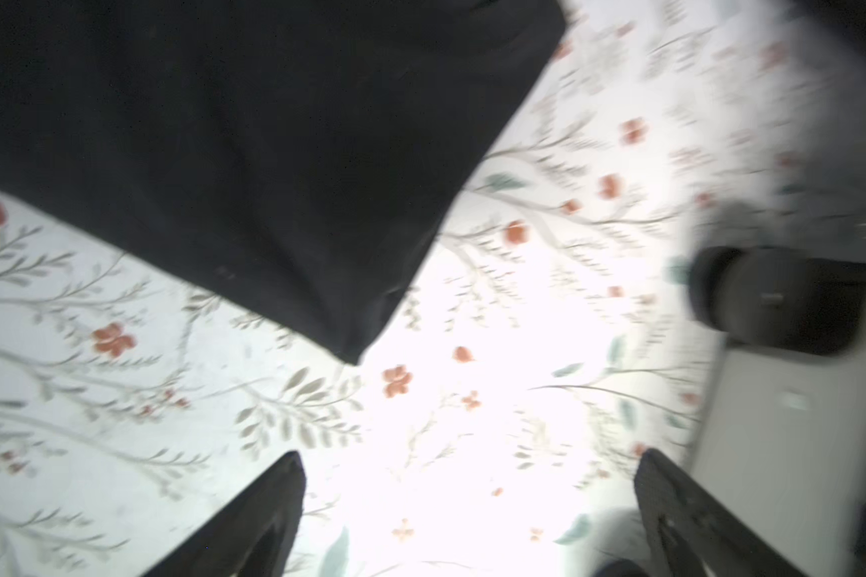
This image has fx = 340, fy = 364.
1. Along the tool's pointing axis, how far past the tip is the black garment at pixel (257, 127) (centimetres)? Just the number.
9.9
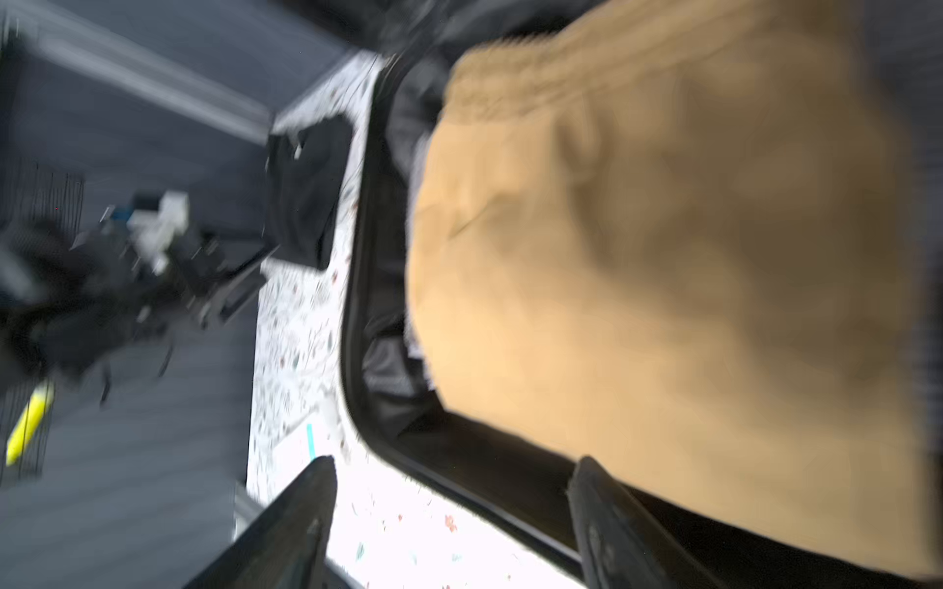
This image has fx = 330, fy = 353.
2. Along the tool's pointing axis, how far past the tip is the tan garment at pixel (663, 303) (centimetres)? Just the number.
6.1
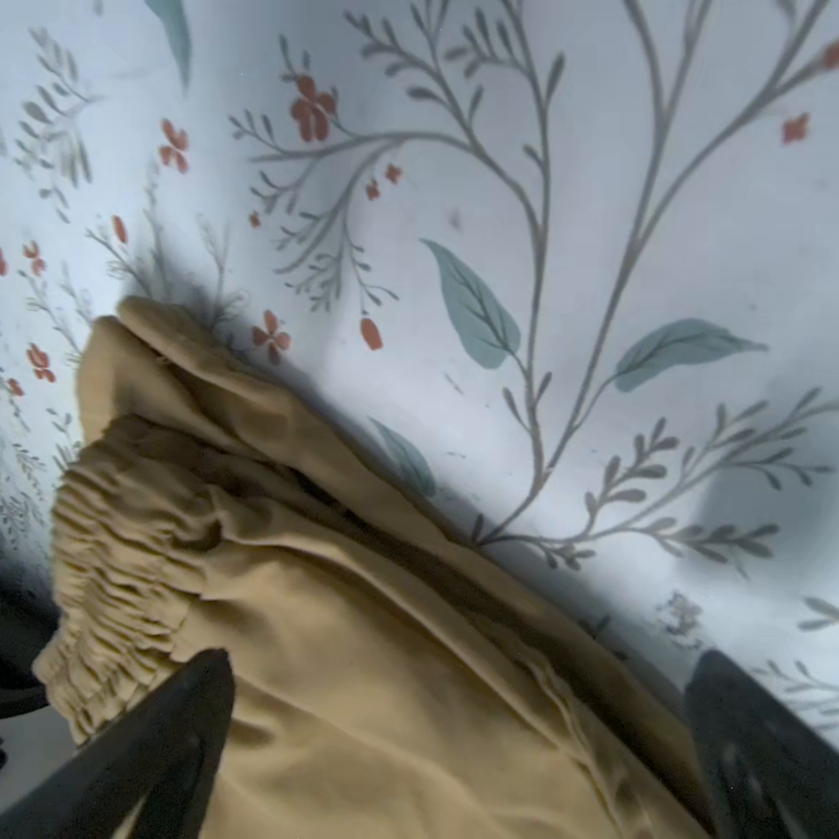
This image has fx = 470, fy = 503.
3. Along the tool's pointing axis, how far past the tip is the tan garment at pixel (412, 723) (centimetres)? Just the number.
1.3
